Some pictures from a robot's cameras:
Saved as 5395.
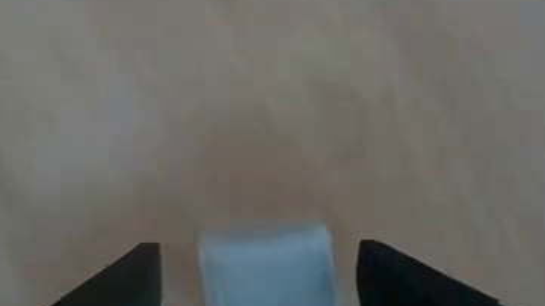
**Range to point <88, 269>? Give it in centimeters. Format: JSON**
{"value_cm": 14}

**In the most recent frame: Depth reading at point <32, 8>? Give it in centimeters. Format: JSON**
{"value_cm": 14}

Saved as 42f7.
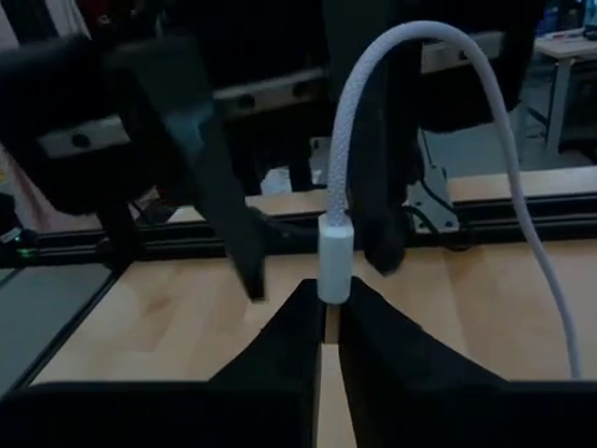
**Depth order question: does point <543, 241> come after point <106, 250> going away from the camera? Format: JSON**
{"value": false}

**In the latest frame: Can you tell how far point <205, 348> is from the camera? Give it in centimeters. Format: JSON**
{"value_cm": 40}

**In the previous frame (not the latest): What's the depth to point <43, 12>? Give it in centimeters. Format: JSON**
{"value_cm": 14}

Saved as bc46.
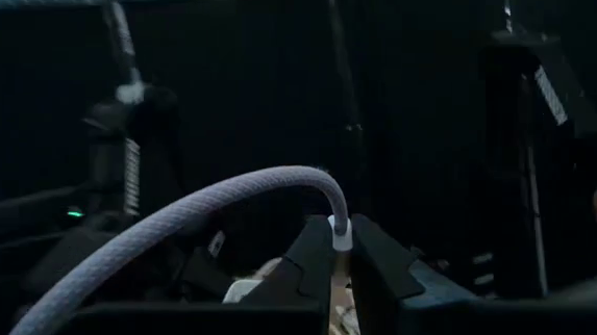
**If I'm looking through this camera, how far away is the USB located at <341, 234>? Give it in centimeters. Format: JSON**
{"value_cm": 9}

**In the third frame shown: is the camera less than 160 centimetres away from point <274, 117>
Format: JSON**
{"value": true}

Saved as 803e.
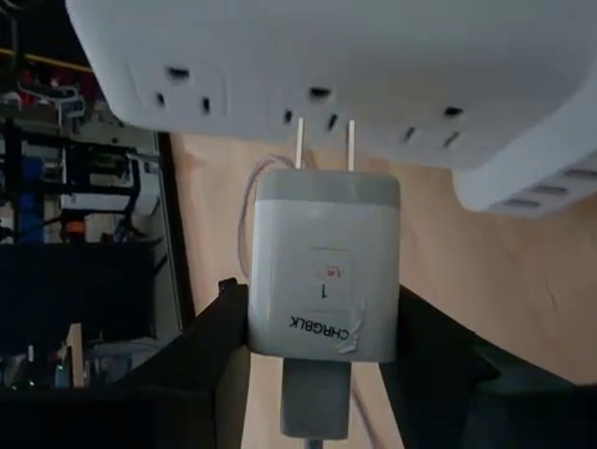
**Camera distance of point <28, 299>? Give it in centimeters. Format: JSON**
{"value_cm": 279}

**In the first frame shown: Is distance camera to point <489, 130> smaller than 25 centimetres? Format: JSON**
{"value": true}

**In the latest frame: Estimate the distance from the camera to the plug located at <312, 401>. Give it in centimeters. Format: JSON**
{"value_cm": 8}

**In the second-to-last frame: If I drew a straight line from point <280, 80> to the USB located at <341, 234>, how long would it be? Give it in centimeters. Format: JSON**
{"value_cm": 108}

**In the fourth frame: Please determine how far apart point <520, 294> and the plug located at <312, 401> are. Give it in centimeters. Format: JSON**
{"value_cm": 15}

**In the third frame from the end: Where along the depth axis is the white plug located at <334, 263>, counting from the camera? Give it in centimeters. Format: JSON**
{"value_cm": 9}

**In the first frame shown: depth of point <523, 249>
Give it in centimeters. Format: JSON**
{"value_cm": 15}

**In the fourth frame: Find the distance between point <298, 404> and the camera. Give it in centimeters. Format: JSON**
{"value_cm": 8}

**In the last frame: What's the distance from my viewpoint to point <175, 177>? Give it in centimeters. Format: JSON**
{"value_cm": 58}

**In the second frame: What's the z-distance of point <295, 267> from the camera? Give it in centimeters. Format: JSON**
{"value_cm": 49}

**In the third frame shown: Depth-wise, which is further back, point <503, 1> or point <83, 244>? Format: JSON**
{"value": "point <503, 1>"}

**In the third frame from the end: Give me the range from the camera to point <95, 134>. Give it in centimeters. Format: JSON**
{"value_cm": 13}

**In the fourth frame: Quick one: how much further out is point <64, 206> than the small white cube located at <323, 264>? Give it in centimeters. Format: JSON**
{"value_cm": 316}

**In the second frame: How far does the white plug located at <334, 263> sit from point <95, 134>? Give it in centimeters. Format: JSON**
{"value_cm": 10}

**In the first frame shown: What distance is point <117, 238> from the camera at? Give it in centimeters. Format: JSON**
{"value_cm": 14}

